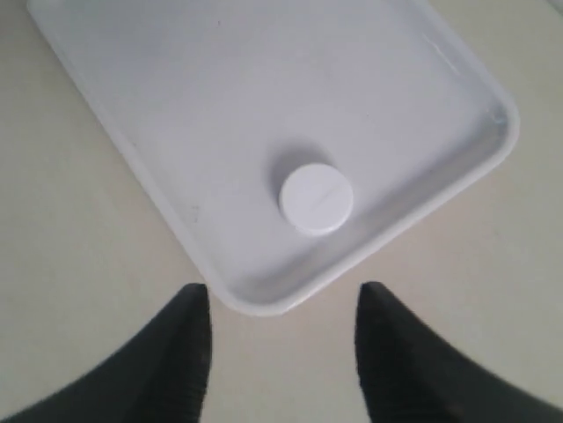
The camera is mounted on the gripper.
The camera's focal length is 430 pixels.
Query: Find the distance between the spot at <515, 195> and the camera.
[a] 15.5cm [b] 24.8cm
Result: b
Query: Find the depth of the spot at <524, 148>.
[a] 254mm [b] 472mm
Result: a
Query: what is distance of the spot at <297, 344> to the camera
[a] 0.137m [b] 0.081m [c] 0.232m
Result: c
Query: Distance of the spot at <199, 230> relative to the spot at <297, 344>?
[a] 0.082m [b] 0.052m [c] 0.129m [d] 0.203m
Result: a
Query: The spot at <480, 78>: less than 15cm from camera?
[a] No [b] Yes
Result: a
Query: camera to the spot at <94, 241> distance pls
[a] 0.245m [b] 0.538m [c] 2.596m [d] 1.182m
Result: a
